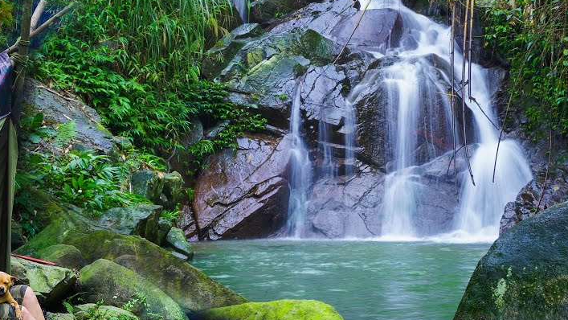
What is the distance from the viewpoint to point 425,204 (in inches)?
482

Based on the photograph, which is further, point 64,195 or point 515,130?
point 515,130

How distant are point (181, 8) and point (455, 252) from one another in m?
5.65

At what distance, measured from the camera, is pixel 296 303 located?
4.73 m

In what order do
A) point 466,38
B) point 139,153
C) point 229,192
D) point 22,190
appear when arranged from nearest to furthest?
point 466,38, point 22,190, point 139,153, point 229,192

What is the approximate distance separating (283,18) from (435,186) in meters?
4.94

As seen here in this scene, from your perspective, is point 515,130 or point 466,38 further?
point 515,130

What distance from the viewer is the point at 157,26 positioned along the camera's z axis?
1111cm

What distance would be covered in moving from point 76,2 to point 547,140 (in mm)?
8208

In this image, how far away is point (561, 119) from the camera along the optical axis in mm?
12383

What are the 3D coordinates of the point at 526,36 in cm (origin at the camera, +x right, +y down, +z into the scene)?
(381, -196, 1156)

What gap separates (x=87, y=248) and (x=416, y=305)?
11.0 ft

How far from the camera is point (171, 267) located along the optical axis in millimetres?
5958

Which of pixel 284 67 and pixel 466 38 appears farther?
pixel 284 67

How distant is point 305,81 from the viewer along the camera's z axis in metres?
13.2

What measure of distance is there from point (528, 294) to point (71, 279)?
12.2 ft

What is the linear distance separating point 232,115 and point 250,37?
7.29 feet

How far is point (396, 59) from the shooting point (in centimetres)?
1370

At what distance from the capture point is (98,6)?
35.9 ft

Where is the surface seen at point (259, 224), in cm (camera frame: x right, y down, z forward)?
(-43, 110, 1198)

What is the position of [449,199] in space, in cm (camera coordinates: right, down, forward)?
(277, 67, 1225)

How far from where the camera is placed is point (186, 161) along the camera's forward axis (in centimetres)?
1236

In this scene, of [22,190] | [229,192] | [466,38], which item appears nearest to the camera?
[466,38]
